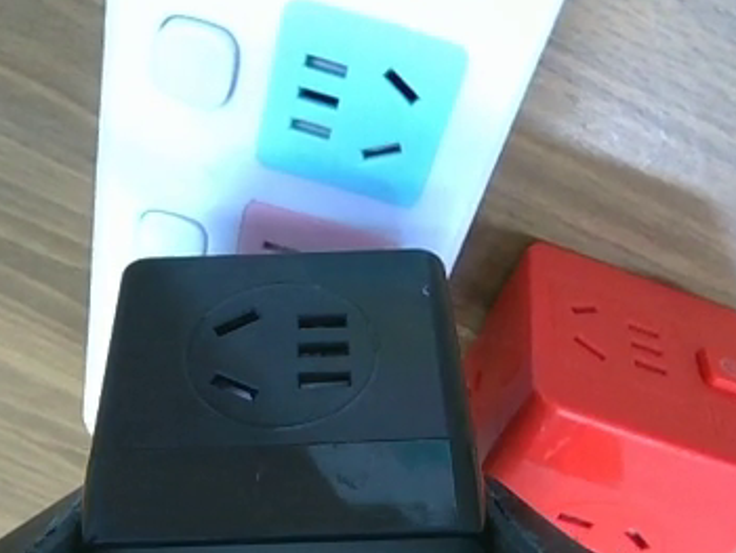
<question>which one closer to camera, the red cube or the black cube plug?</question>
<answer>the black cube plug</answer>
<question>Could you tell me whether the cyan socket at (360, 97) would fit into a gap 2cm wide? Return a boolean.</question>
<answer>false</answer>
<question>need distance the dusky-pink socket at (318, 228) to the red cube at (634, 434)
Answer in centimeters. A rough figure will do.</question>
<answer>8cm</answer>
